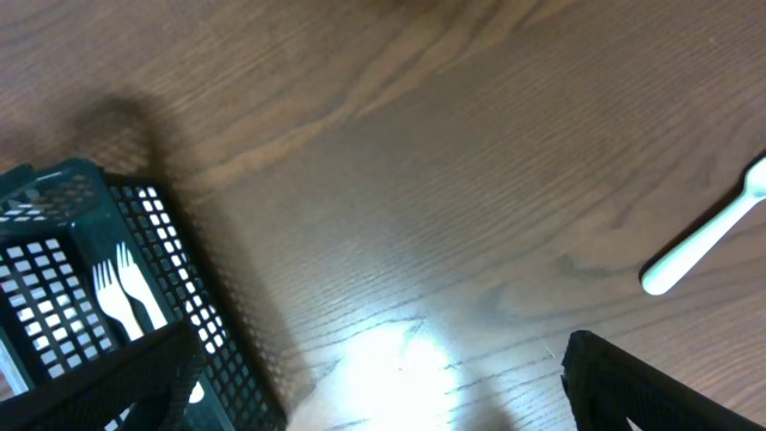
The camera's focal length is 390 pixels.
- Which way is the fork at column 110, row 295 from the fingertips, left or right, and how far? Round it.
- Left by 10 inches
- Does the white spoon lie closer than 17 inches to the tips of the claw?
- Yes
- Is the gripper going to be short of the fork at column 110, row 295 even after moving 4 inches in the direction it points?
- Yes
